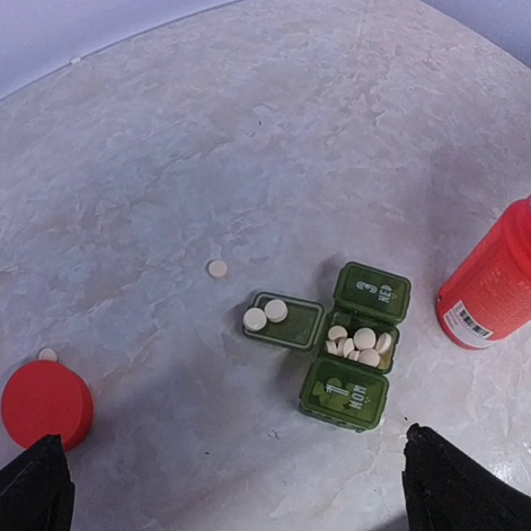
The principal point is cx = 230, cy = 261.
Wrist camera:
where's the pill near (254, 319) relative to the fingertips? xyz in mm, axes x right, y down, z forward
(11, -19, 118)

